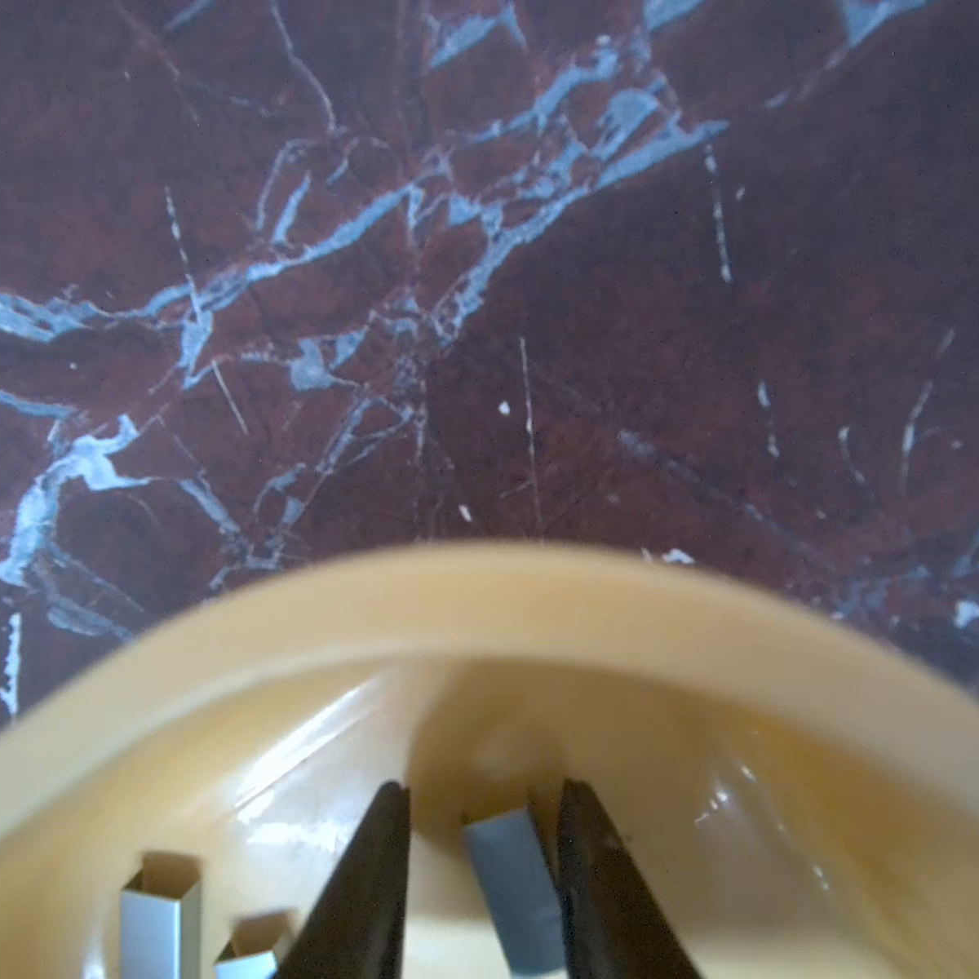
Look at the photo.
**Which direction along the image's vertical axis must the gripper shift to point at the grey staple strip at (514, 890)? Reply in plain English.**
Looks like down.

